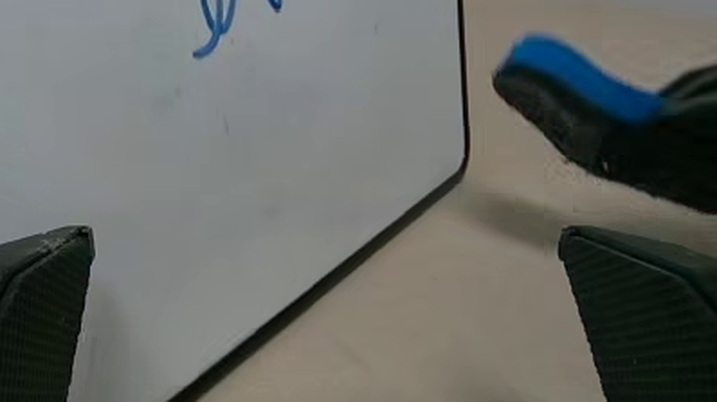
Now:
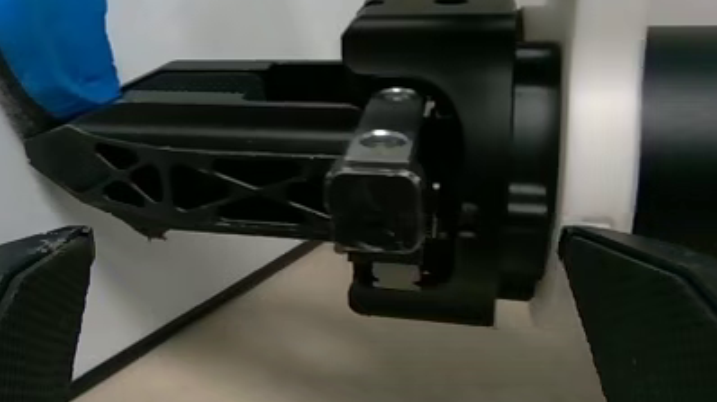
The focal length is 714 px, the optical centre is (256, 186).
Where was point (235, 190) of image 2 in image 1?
moved
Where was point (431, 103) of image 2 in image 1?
moved
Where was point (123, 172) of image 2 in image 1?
moved
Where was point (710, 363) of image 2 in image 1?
on the gripper
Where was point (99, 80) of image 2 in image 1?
moved
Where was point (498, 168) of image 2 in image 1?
moved
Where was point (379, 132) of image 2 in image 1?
moved
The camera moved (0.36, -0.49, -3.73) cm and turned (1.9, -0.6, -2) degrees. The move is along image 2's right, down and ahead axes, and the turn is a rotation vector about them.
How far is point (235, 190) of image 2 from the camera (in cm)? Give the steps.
Same point in image 1: it moved, so can't triangulate
Estimated depth: about 12.7 cm
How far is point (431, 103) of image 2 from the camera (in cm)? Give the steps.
Same point in image 1: it moved, so can't triangulate
Estimated depth: about 11.5 cm
